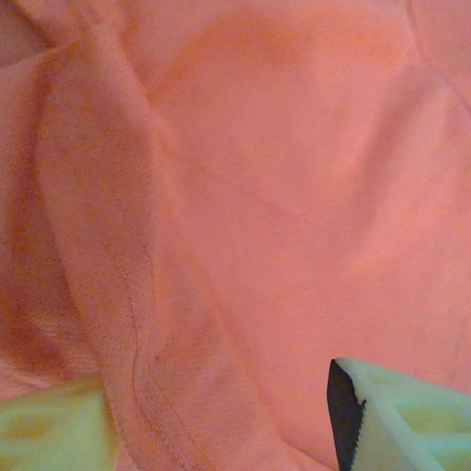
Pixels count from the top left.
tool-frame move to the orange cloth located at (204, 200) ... Left: 8 mm, up: 25 mm, forward: 58 mm
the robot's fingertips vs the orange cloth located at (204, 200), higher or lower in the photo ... Lower
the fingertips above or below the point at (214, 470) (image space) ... Above
